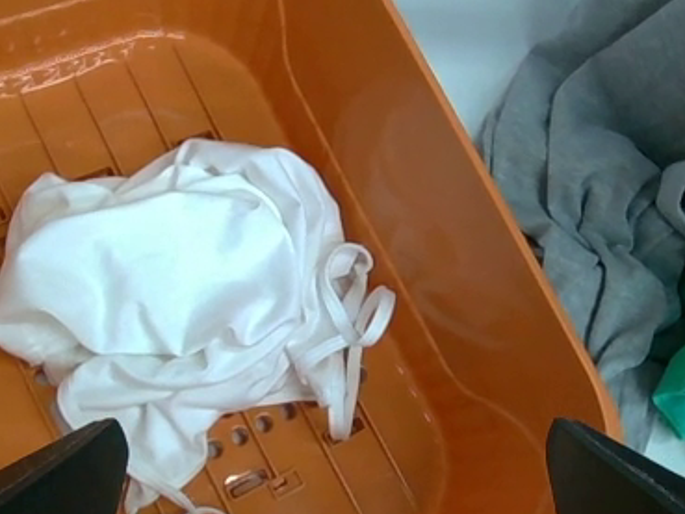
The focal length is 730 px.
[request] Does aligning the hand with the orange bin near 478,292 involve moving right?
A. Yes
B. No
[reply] A
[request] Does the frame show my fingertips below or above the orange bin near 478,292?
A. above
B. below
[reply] B
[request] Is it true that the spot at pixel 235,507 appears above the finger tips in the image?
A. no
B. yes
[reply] A
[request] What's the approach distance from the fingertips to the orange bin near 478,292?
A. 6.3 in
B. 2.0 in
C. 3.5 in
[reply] A
